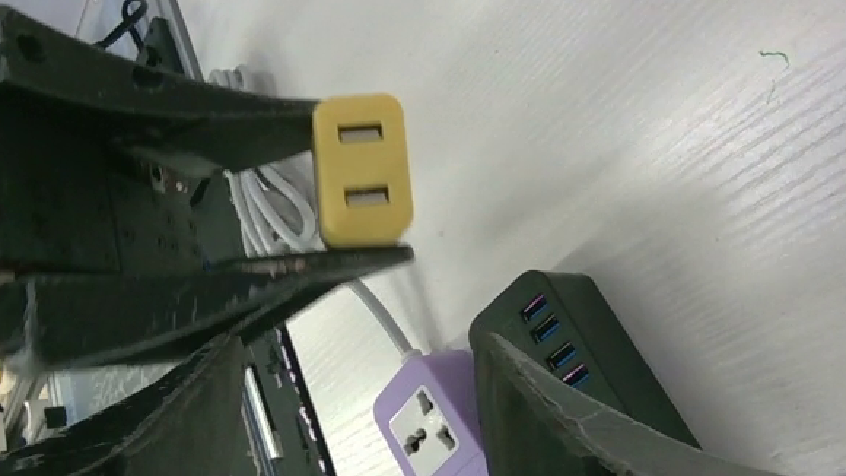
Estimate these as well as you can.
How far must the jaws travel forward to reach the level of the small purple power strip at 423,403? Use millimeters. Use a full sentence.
The forward offset of the small purple power strip at 423,403 from the gripper's fingertips along the gripper's axis is 56 millimeters.

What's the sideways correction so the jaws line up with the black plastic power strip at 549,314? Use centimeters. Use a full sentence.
Relative to the jaws, the side-to-side position of the black plastic power strip at 549,314 is 7.2 centimeters to the right.

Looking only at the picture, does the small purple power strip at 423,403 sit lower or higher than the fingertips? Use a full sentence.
The small purple power strip at 423,403 is lower in the picture.

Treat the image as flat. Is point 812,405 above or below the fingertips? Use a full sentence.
In the image, point 812,405 is below the fingertips.

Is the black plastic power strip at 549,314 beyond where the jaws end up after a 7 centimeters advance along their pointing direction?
No

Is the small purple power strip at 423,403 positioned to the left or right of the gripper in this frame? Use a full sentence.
The side of the gripper that the small purple power strip at 423,403 is on is the right.

